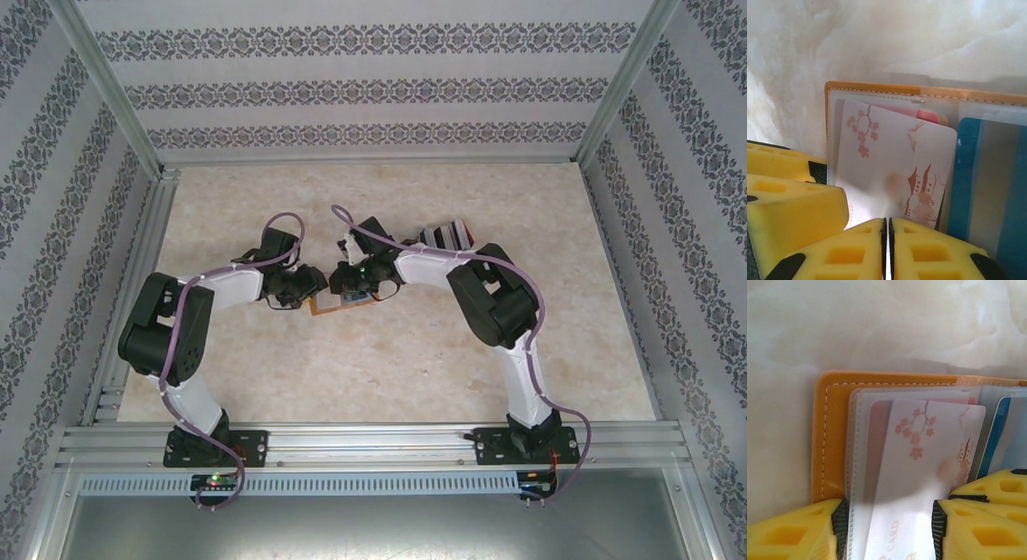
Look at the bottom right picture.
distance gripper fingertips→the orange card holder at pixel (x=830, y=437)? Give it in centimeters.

3.7 centimetres

